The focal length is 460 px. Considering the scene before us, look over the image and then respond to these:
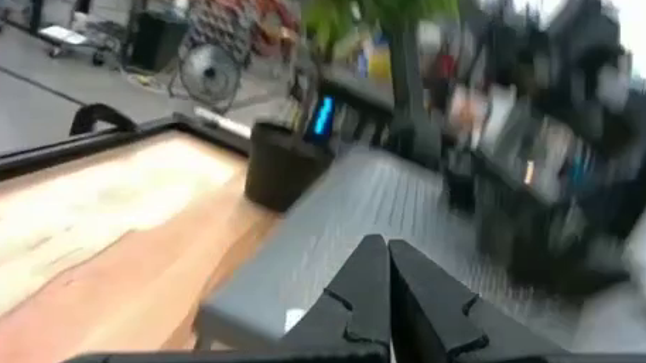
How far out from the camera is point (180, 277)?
0.411m

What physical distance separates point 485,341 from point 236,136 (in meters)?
0.775

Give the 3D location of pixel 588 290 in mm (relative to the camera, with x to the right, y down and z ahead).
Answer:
(157, 64, 259)

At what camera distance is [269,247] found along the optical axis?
0.616ft

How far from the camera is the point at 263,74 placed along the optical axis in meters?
4.290

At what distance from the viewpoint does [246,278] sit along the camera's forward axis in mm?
162

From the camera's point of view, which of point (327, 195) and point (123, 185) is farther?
point (123, 185)

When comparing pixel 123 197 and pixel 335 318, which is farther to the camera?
pixel 123 197

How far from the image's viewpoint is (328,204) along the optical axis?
266mm

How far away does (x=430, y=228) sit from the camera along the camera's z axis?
0.958 feet

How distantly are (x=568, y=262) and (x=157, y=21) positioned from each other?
4148mm

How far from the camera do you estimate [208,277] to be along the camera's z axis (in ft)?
1.392

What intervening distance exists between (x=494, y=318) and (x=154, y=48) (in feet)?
14.090

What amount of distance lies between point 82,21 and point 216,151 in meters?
3.964

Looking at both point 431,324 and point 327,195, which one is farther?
point 327,195

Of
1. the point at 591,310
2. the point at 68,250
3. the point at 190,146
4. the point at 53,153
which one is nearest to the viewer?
the point at 591,310

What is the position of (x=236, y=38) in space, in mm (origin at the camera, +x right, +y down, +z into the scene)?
(-776, -1295, 4189)

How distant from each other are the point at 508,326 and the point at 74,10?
4.739 m

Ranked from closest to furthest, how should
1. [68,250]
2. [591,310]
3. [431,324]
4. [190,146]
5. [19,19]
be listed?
[431,324]
[591,310]
[68,250]
[190,146]
[19,19]

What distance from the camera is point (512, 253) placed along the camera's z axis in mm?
267

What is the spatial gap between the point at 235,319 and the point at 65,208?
0.372m

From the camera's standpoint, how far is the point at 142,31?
12.802ft

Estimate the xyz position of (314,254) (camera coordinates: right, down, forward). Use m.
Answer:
(-0.003, 0.032, 0.199)
